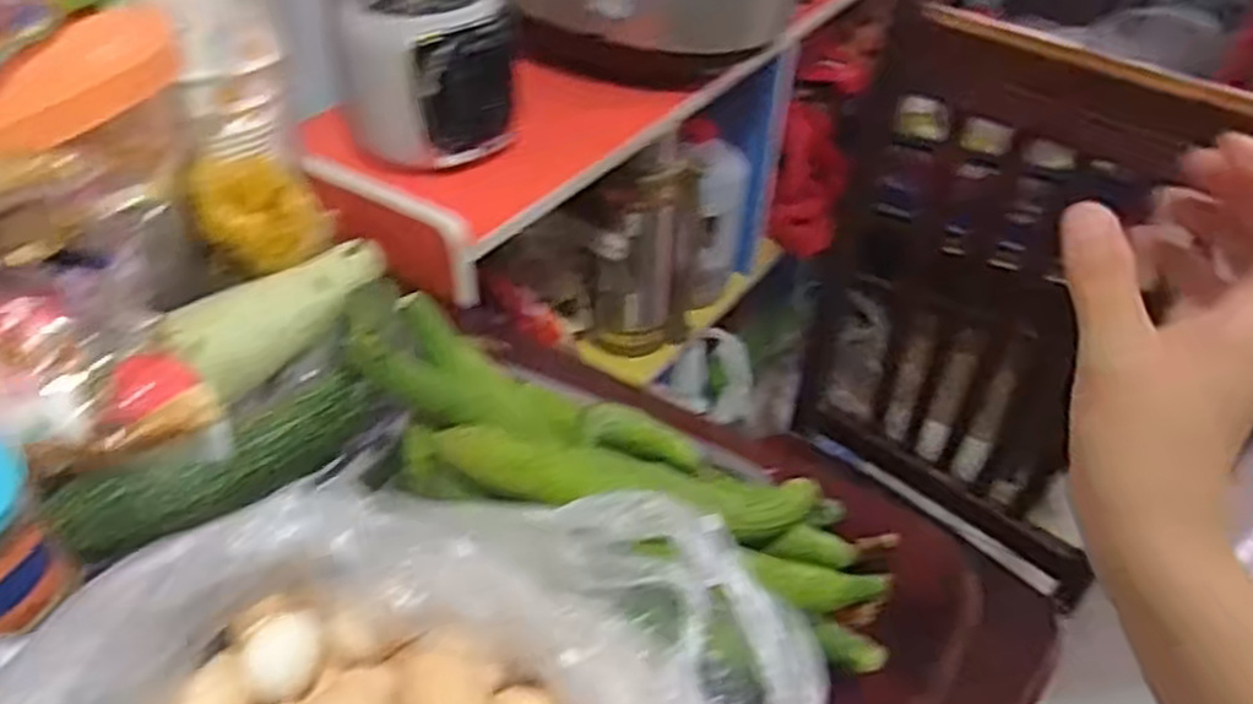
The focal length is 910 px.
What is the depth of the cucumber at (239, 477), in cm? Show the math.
Opposite edges: (55, 533), (383, 394)
True size ≈ 23.3 cm
Size in pixels = √((383 − 55)² + (533 − 394)²) = 356 px
Distance from the camera = focal length × true size ÷ size in pixels = 910 × 23.3 ÷ 356 = 59.6 cm
